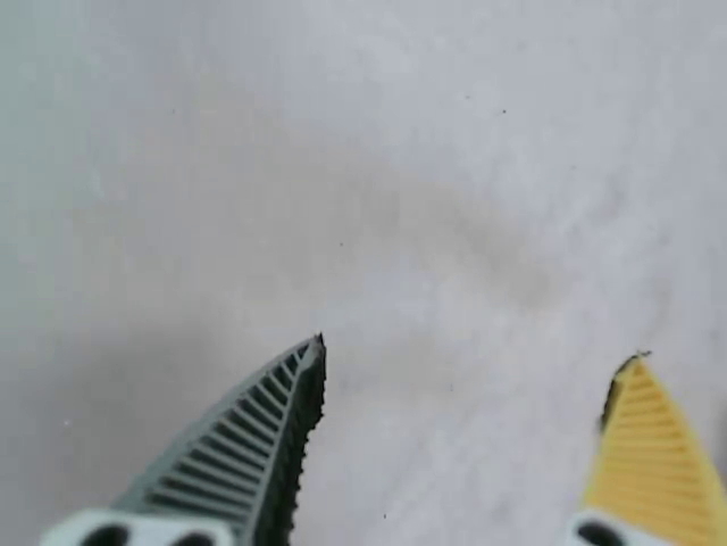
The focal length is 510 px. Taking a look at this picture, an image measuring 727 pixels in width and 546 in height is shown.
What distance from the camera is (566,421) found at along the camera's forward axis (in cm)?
15.8

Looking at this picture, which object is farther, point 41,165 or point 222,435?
point 41,165

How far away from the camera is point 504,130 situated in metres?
0.161

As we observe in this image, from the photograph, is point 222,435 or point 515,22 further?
point 515,22

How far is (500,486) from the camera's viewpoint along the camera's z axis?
15.9 centimetres

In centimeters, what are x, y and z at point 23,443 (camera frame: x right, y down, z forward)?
(-11.5, 5.6, 17.2)

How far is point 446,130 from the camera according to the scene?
16.2 centimetres

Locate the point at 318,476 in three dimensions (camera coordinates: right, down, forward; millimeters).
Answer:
(-15, 64, 163)

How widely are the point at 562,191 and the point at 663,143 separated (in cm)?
3.3

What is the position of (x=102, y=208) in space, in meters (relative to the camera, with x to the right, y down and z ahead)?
(-0.087, -0.022, 0.171)

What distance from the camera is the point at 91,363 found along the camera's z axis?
170 millimetres

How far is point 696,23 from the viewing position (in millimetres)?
157

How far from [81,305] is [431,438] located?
0.401ft

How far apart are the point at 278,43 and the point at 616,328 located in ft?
0.456

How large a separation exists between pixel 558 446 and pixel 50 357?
0.166m

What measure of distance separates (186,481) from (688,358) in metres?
0.146

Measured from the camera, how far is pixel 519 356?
0.159 meters

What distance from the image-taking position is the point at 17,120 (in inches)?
6.83

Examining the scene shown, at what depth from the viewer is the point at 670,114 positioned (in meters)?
0.157

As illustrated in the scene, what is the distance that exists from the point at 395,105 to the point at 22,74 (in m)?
0.127
